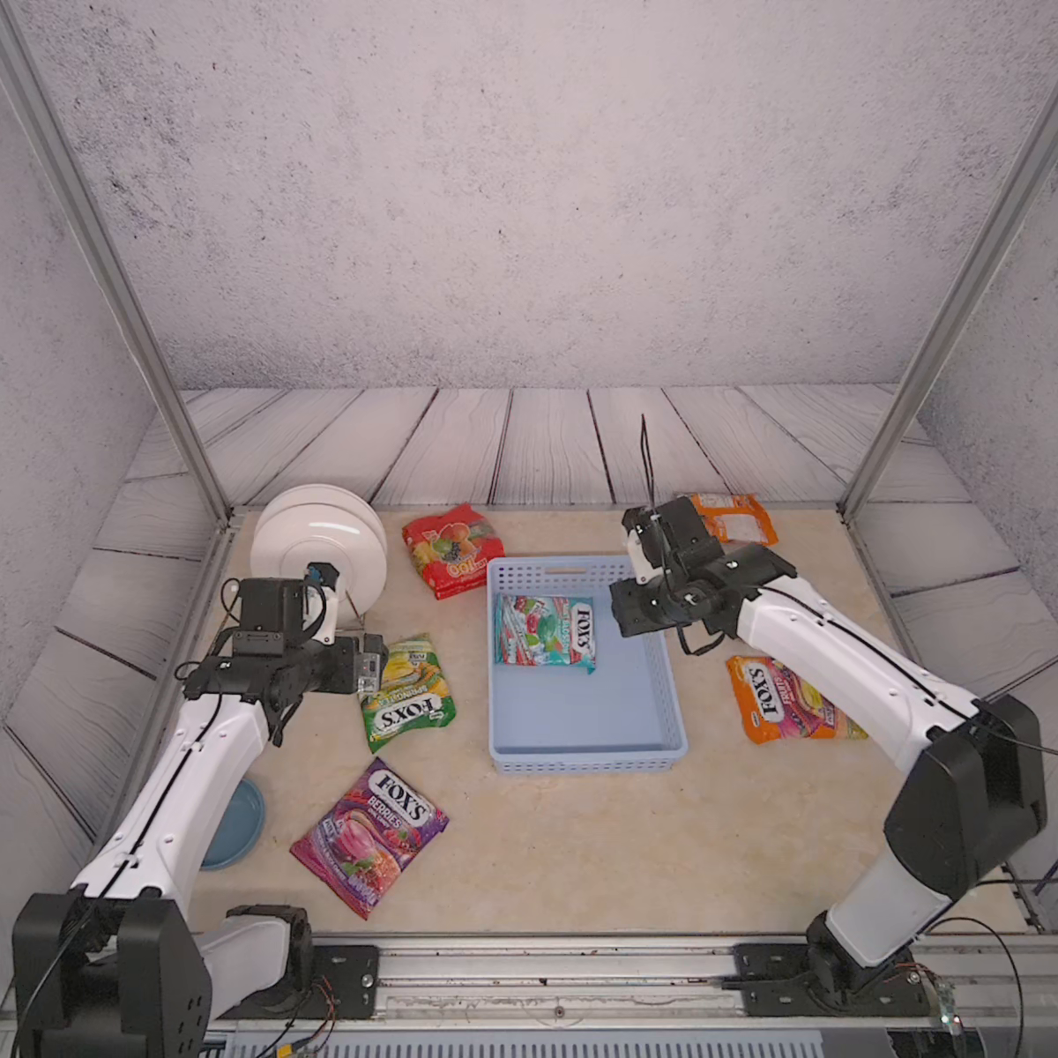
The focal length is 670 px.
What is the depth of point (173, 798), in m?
0.473
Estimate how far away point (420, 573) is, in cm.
110.4
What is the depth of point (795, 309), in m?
0.976
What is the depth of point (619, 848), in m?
0.848
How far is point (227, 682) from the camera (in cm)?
57.2
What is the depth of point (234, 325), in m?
0.996
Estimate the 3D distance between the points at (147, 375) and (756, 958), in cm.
113.8
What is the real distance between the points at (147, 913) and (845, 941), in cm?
60.9
